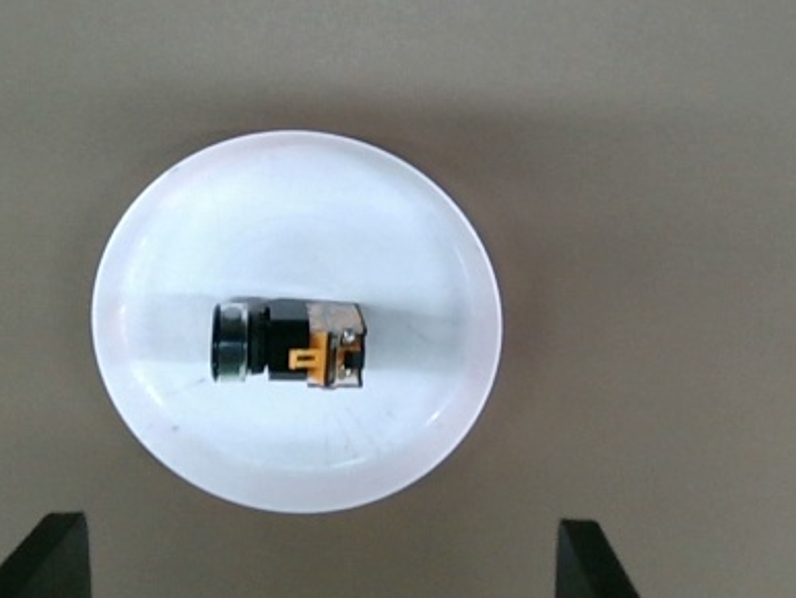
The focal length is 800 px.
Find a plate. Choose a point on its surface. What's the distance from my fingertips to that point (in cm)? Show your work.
Where the fingertips would meet: at (330, 539), depth: about 16.4 cm
Plate: at (310, 215), depth: about 36.4 cm
Forward = object depth - fingertip depth = 36.4 - 16.4 = 20.0 cm
Right of the fingertips: about -2.2 cm
Down from the fingertips: about -7.5 cm
Straight-line distance = sqrt(forward^2 + right^2 + down^2) = sqrt(20.0^2 + (-2.2)^2 + (-7.5)^2) = 21.5 cm
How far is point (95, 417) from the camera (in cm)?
39.4
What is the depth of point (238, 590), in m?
0.421
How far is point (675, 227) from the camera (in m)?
0.368
